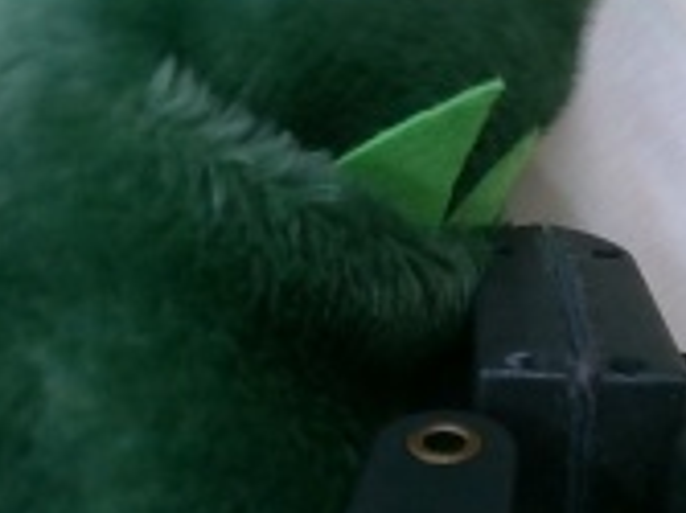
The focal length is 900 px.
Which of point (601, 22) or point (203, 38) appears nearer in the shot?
point (203, 38)

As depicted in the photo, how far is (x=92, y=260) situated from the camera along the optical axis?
0.285 feet

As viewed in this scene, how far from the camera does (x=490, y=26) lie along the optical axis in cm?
10.5

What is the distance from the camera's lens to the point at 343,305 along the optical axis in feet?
0.281

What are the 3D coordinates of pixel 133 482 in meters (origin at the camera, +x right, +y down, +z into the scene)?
(-0.018, 0.020, 0.084)

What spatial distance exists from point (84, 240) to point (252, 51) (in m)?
0.026

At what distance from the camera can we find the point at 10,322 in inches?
3.41

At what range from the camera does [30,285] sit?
8.7 centimetres

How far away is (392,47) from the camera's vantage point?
0.097 metres

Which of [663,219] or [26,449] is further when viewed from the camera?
[663,219]

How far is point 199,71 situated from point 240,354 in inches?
1.17

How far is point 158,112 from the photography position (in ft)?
0.299

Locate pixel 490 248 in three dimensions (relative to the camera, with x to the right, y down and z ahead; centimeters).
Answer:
(1.6, -0.1, 9.7)

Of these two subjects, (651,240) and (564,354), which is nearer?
(564,354)

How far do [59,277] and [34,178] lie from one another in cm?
1.0

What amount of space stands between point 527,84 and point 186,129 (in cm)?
4.3

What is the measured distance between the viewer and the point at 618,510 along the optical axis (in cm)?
7.4

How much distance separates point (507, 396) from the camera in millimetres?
74

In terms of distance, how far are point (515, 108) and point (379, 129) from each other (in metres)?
0.018

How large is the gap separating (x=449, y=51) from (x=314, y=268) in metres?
0.032

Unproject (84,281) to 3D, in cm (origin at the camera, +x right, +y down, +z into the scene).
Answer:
(-2.4, 0.2, 8.7)
